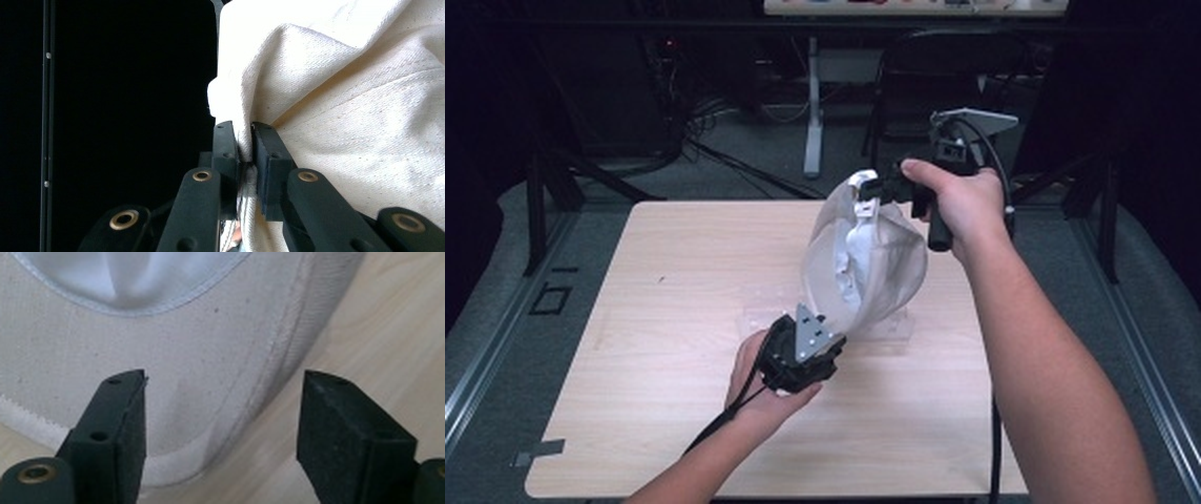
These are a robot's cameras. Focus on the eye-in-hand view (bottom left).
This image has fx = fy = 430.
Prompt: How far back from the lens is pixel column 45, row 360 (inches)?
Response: Approximately 7.6 inches

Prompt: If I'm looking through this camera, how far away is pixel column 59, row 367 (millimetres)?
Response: Approximately 192 millimetres

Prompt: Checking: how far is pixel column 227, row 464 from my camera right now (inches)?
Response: Approximately 9.6 inches

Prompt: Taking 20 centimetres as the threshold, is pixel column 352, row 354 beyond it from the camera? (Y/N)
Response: Y

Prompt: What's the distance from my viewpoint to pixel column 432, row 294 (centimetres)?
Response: Approximately 30.9 centimetres

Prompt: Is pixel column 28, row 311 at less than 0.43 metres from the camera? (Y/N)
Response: Y

